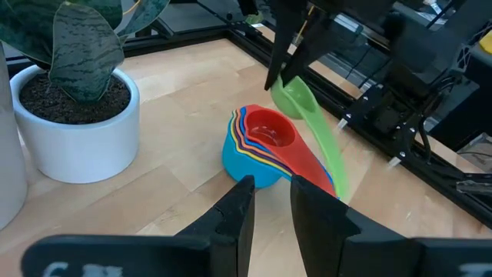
Query: How far off is the red handle @ (x=312, y=167) from the hand's fingertips?
Result: 157 millimetres
Query: Sideways and up-down adjustment to point the claw at the green cup @ (x=305, y=115)?
Result: right 40 millimetres / up 2 millimetres
Query: What about the small white pot @ (x=73, y=131), within 80 millimetres of the jaw tips?
Result: nope
Query: What is the projected distance from the fingertips to the green cup @ (x=305, y=115) along the approach direction?
Result: 118 millimetres
